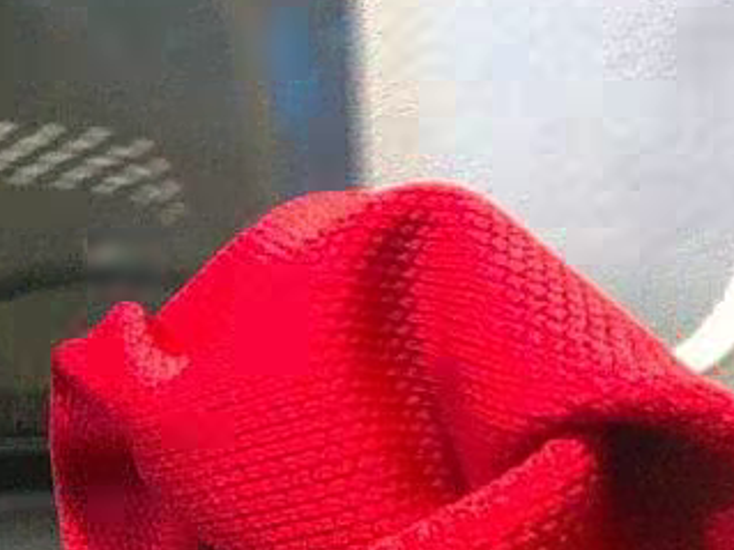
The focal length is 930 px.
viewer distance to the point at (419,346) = 7 cm
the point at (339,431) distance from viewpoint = 7 cm
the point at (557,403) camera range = 6 cm
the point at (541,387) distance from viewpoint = 6 cm
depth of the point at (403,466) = 7 cm
